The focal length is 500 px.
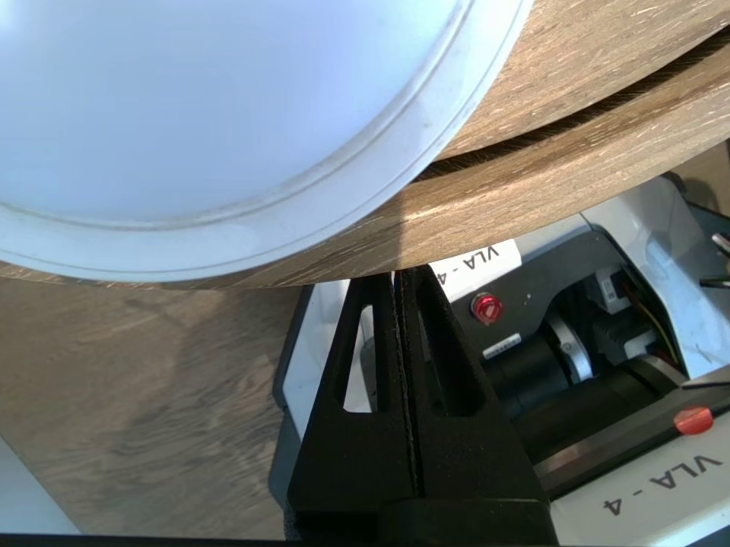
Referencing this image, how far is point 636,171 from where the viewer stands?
95mm

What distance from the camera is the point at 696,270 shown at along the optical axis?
0.533 meters

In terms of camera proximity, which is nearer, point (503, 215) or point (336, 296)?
point (503, 215)

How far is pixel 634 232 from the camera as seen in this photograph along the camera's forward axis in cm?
50.3

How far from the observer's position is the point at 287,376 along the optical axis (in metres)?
0.520

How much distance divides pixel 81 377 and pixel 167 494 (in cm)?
26.2

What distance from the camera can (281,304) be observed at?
77.8cm

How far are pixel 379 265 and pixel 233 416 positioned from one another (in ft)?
2.632

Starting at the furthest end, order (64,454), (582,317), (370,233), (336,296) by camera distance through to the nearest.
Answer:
(64,454) > (582,317) > (336,296) > (370,233)

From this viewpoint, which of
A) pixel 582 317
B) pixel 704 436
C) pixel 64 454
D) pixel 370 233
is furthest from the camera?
pixel 64 454

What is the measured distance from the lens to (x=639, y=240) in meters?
0.506

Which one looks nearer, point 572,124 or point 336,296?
point 572,124

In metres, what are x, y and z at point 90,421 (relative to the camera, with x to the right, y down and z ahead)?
(-0.454, 0.244, 0.791)

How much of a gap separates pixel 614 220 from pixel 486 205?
1.521 feet

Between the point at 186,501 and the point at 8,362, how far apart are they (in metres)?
0.378

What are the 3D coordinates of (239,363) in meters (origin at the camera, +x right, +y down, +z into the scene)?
(-0.206, 0.147, 0.799)

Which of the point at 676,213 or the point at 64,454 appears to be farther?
the point at 64,454

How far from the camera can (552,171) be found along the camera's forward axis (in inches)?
3.61

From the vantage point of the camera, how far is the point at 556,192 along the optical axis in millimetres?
94

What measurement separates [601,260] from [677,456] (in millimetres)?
270

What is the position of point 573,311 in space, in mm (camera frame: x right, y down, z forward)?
(255, 46, 614)

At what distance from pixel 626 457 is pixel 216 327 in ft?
2.015

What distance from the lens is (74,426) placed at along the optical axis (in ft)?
2.589
